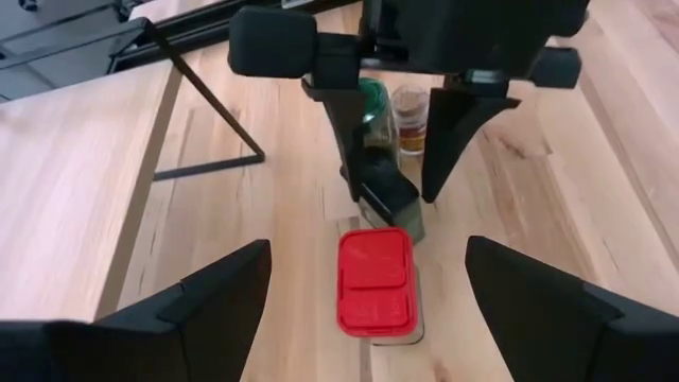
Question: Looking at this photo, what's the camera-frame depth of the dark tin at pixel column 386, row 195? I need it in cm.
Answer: I'd estimate 23.2 cm.

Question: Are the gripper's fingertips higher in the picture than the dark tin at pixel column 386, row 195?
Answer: No.

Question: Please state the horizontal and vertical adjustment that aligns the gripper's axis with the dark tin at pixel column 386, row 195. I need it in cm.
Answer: It's 1.9 cm right and 2.5 cm down in the gripper's frame.

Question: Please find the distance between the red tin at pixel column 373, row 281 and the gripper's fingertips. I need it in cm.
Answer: My estimate: 10.5 cm.

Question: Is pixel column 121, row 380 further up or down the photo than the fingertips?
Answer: Pixel column 121, row 380 is further down in the photo.

